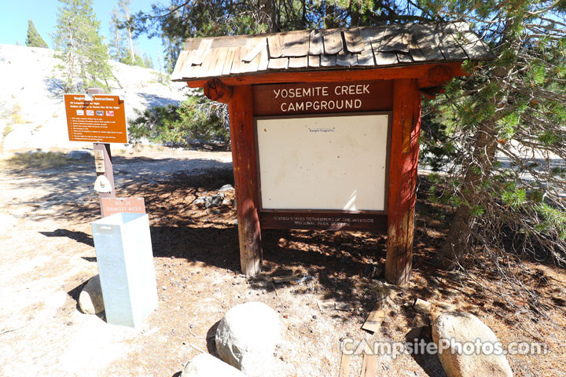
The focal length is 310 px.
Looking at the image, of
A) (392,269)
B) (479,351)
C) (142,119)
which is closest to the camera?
(479,351)

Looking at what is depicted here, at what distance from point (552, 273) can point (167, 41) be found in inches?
348

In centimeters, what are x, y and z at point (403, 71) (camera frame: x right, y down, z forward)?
(126, -122, 321)

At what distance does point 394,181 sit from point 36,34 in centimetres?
6357

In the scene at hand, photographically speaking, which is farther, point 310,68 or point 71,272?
point 71,272

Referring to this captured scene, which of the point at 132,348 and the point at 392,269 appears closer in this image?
the point at 132,348

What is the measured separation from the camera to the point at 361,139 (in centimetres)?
368

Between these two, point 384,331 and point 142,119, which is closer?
point 384,331

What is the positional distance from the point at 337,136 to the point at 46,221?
6.33 m

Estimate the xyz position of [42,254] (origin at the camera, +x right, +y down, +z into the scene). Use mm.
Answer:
(-3865, 1056, 4941)

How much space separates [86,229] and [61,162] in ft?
30.8

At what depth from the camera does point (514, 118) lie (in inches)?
99.7

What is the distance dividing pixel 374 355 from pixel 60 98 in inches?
1146

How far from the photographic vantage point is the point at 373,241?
5.22 metres

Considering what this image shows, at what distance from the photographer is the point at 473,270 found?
429 cm

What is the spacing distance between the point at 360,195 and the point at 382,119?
935 millimetres

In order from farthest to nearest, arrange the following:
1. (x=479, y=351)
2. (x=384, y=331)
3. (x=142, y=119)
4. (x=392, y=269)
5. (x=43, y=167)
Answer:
(x=43, y=167) → (x=142, y=119) → (x=392, y=269) → (x=384, y=331) → (x=479, y=351)

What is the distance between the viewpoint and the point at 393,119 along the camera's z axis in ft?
11.5

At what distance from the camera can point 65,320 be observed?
131 inches

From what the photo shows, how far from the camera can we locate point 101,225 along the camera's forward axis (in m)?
3.13

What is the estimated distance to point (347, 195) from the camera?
3.84m

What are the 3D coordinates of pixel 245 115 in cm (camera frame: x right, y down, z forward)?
(-46, -90, 376)

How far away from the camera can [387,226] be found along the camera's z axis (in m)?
3.76
